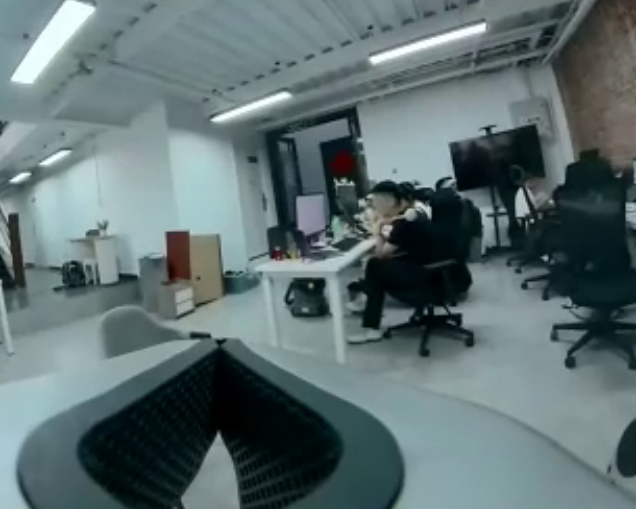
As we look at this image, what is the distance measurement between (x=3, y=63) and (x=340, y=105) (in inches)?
180.03

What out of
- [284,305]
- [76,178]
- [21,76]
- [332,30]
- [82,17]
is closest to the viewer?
[82,17]

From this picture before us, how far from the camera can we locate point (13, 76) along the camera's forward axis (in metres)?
1.429

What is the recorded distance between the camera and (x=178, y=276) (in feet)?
12.640

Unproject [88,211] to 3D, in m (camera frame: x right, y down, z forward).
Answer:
(-3.966, -0.623, 4.535)

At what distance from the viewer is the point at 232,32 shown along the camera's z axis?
2.480 metres

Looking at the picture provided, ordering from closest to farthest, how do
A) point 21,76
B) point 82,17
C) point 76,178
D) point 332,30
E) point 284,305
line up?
point 82,17
point 21,76
point 332,30
point 284,305
point 76,178

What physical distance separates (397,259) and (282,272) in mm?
854

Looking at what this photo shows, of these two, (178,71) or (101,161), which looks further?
(101,161)

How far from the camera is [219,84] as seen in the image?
12.010 ft

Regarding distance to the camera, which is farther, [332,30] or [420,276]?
[332,30]

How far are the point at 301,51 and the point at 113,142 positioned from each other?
3234mm

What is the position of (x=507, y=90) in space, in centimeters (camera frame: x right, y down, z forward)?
(295.5, -222.8, 423.7)

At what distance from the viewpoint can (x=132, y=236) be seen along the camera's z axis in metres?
4.200

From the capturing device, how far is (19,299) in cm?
307.1

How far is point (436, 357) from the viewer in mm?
2342

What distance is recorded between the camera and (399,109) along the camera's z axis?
4830mm

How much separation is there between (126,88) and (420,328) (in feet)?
13.554

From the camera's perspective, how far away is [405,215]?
221.4 cm

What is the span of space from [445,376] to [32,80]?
12.381 feet

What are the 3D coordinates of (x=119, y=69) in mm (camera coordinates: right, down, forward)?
(-1985, -1896, 2455)

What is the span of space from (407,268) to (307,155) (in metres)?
3.721
